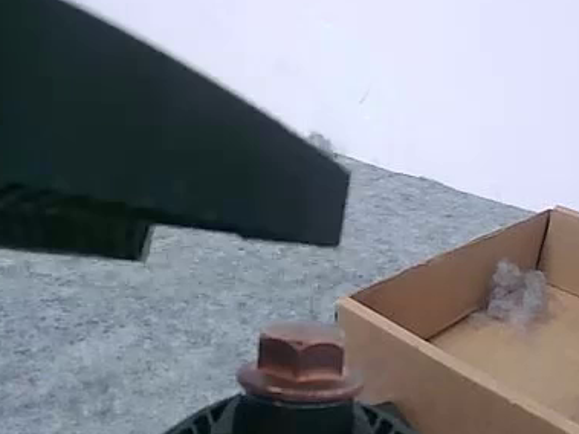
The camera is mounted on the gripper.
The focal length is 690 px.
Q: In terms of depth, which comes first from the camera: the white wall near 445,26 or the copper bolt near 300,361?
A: The copper bolt
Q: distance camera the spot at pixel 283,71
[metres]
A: 0.575 metres
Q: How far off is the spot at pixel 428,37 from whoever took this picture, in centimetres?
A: 47.9 centimetres
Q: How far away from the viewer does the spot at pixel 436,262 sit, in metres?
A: 0.281 metres
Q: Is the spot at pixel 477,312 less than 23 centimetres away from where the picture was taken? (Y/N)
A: N
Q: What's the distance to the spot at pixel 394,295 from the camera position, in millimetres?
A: 269 millimetres
